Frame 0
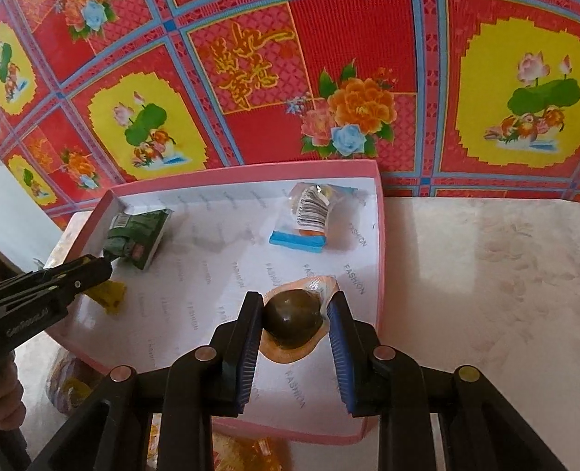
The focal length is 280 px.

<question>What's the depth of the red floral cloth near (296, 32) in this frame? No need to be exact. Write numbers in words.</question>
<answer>thirteen centimetres</answer>
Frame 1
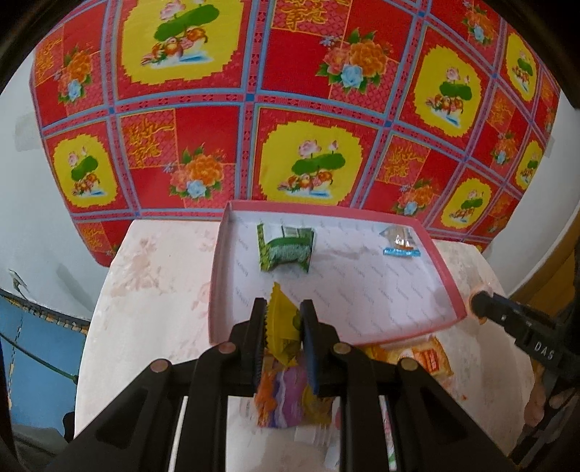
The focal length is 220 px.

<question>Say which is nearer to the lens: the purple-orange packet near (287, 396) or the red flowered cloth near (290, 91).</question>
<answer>the purple-orange packet</answer>
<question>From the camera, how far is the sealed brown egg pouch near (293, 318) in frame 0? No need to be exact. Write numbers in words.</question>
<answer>eleven centimetres</answer>
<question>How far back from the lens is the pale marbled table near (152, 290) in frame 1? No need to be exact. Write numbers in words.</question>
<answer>nineteen centimetres</answer>
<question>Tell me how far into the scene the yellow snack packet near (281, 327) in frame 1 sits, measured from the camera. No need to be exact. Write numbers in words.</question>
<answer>nine centimetres</answer>
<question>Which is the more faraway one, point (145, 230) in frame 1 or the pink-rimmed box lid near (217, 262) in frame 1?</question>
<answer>point (145, 230) in frame 1</answer>
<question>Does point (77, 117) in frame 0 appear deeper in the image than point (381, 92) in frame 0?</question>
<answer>yep</answer>
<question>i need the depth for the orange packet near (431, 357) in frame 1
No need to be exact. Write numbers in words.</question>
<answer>sixteen centimetres</answer>
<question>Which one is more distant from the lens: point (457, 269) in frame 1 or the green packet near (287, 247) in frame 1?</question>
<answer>point (457, 269) in frame 1</answer>
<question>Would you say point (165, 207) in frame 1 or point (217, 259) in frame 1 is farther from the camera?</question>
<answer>point (165, 207) in frame 1</answer>
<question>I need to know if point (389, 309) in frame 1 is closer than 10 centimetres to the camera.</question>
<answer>nope</answer>
